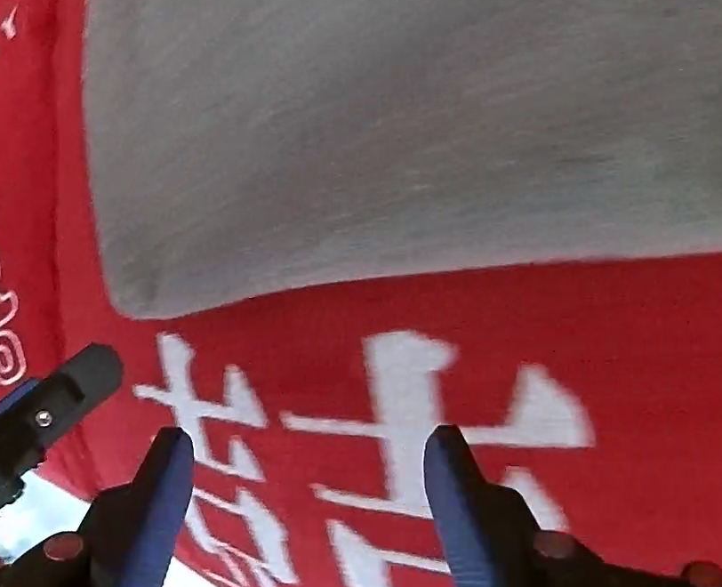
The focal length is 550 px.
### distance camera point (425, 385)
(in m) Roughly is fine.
0.15 m

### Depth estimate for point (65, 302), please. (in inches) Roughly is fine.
12 in

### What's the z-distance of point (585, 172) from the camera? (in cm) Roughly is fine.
11 cm

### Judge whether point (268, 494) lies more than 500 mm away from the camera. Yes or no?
No

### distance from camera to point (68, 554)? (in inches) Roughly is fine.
3 in

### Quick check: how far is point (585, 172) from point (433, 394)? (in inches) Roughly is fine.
3 in

